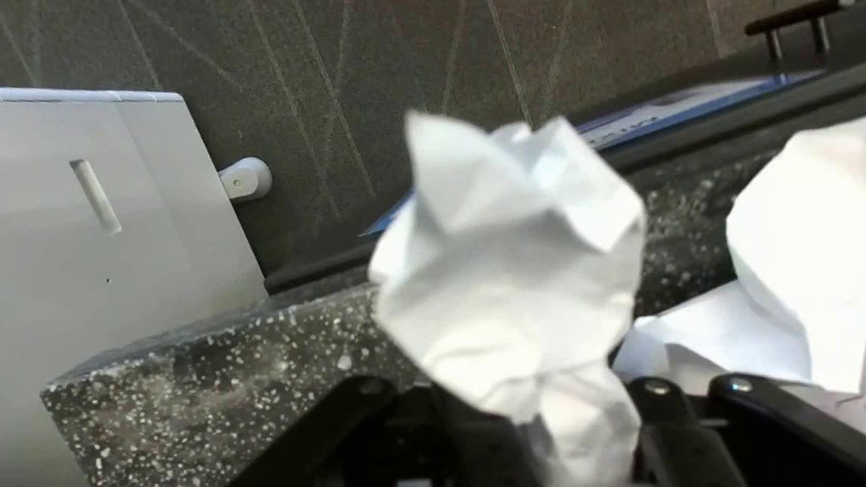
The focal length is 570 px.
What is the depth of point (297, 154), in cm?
105.9
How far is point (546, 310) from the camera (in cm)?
12.5
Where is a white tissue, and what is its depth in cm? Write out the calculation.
Pixel: (814, 214)
Opposite edges: (812, 130), (812, 381)
Size in the image = 381 − 130 = 251 px
Real size ≈ 6.4 cm
Distance from the camera = focal length × real size ÷ size in the image = 570 × 6.4 ÷ 251 = 14.5 cm
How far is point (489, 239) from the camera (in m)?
0.120
